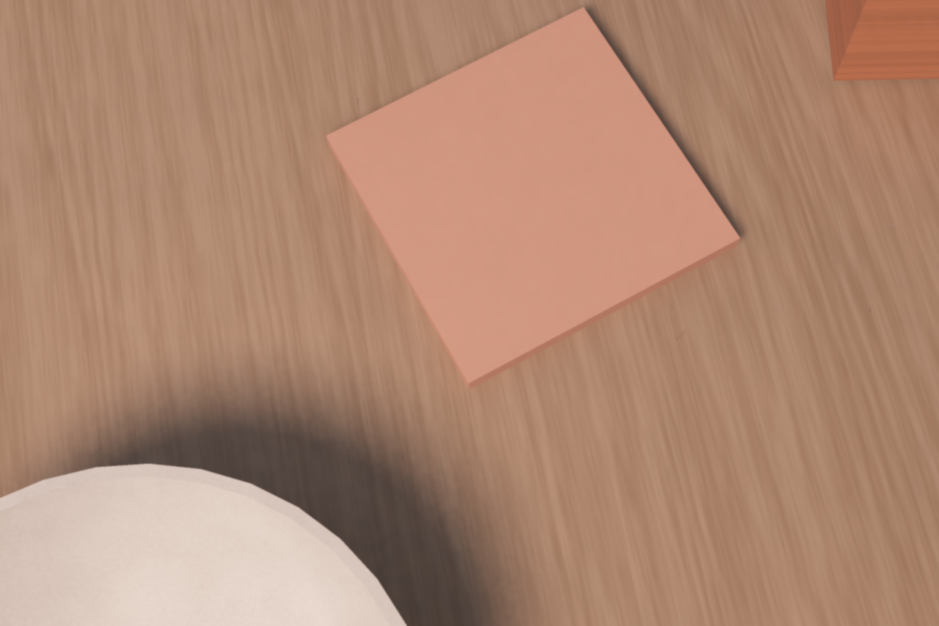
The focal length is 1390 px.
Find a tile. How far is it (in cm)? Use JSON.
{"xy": [530, 196], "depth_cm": 38.2}
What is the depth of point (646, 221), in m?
0.378
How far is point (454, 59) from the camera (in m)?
0.404
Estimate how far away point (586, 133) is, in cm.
38.8
